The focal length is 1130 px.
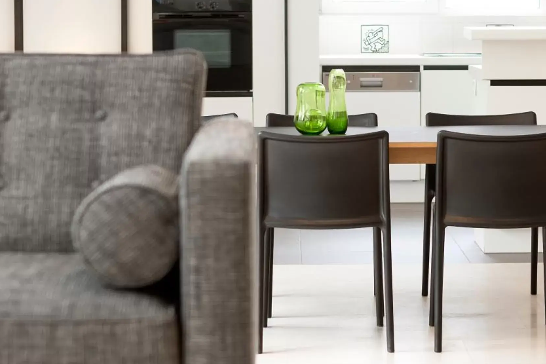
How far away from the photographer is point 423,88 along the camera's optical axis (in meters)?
7.04

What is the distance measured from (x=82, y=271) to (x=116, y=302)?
220 mm

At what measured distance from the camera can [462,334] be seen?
12.5 feet

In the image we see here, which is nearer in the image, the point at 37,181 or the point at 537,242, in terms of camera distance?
the point at 37,181

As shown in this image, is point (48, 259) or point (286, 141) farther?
point (286, 141)

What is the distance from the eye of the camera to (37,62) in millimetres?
2543

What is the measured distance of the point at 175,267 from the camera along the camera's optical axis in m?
2.15

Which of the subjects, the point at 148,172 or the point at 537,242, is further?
the point at 537,242

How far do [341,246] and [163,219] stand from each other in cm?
361

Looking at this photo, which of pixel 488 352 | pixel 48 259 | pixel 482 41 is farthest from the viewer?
pixel 482 41

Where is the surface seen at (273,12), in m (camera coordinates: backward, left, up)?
(-6.71, 0.00, 1.00)

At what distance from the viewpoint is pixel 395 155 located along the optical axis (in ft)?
12.3

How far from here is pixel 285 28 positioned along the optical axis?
6735 millimetres

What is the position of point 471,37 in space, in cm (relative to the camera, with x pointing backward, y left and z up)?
(-526, -93, 68)

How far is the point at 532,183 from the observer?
3.63 meters

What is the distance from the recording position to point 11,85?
2.53 m

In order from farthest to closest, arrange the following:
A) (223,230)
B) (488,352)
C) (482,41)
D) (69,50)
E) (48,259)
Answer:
1. (69,50)
2. (482,41)
3. (488,352)
4. (48,259)
5. (223,230)

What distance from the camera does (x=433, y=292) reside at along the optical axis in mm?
3814

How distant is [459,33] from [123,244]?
238 inches

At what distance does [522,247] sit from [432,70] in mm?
1959

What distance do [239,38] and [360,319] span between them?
120 inches

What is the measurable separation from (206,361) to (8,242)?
72 cm

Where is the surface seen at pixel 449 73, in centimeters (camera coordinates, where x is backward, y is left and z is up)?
(-702, -110, 68)
